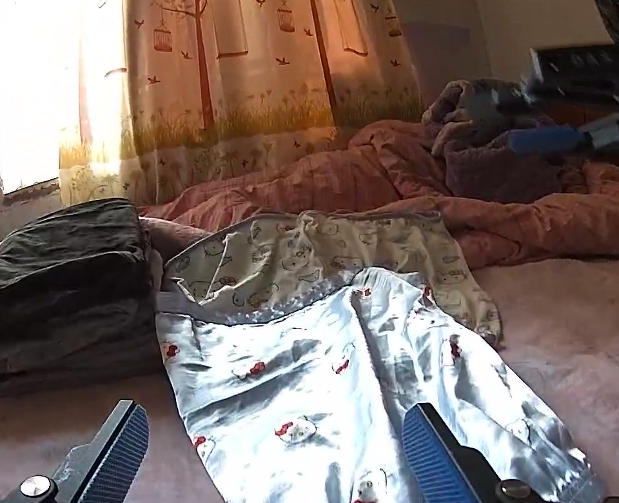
Question: how far the point at <201, 400> from the pants at <339, 405>
[inches] Roughly is fine. Use a full sentence.
Answer: The segment joining the point at <201, 400> and the pants at <339, 405> has a length of 4 inches.

Question: Let me know how far beyond the pants at <339, 405> the point at <194, 340> sits along the viewing direction. [inches] Roughly is fine. Use a full sentence.
Answer: The distance from the camera to the point at <194, 340> exceeds that to the pants at <339, 405> by 5 inches.

Question: Need to know the nearer one: the curtain at <249, 31> or the point at <354, 238>. Use a full sentence.
Answer: The nearer to the camera, of the curtain at <249, 31> and the point at <354, 238>, is the point at <354, 238>.

